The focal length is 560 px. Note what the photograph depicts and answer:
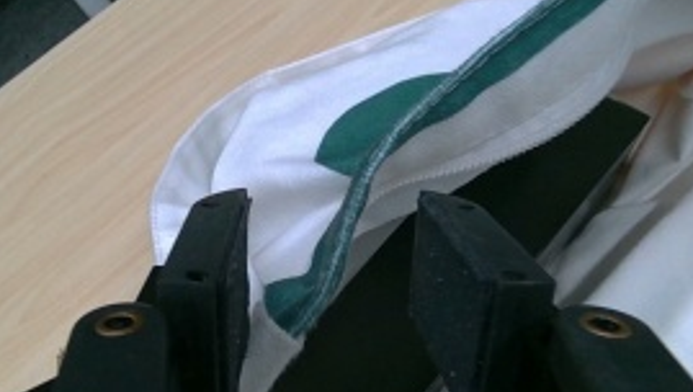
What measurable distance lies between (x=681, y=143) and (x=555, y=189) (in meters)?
0.081

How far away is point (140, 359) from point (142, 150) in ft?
0.977

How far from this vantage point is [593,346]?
0.071m

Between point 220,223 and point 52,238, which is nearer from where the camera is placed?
point 220,223

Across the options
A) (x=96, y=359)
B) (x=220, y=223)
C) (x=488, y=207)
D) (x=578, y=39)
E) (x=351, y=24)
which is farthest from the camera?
(x=351, y=24)

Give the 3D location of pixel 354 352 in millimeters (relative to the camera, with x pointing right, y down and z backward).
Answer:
(2, 56, -199)

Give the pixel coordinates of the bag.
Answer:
(292, 132)

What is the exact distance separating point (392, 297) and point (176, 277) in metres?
0.139

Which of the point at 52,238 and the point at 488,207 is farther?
the point at 52,238

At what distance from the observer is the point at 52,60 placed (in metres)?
0.395

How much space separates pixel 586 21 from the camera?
13.7 cm

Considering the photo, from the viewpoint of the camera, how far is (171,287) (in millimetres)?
75

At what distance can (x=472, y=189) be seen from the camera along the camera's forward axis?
0.225 metres

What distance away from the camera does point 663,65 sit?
267 millimetres

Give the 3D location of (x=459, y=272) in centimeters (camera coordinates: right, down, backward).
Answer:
(1.7, 1.2, -8.8)

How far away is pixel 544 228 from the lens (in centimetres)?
21.3

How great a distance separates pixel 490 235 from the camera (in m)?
0.093
